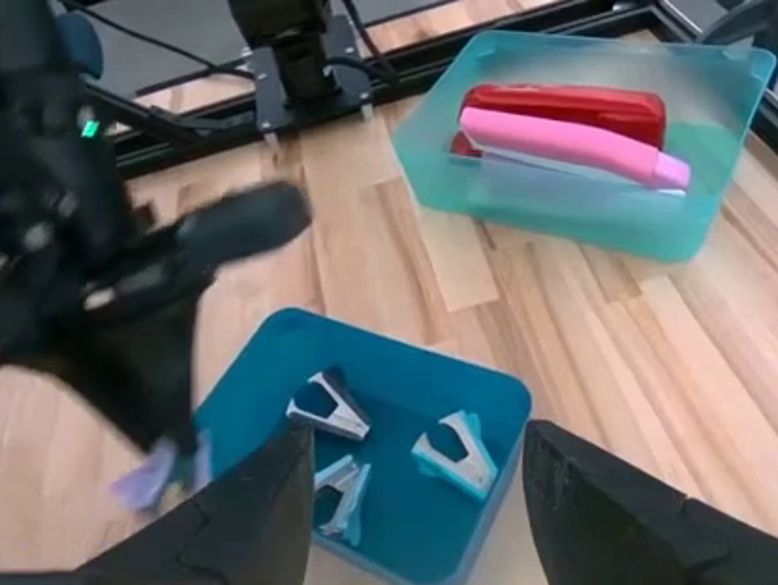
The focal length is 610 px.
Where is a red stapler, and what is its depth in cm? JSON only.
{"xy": [624, 111], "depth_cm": 48.5}
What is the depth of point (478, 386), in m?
0.36
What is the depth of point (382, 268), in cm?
50.9
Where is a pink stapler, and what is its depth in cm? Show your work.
Position in the image: (553, 143)
Opposite edges: (460, 125), (691, 171)
Size in the image = √((691 - 460)² + (171 - 125)²) = 236 px
True size ≈ 17.3 cm
Distance = focal length · true size / size in the image = 610 · 17.3 / 236 = 44.7 cm
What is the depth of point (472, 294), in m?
0.47
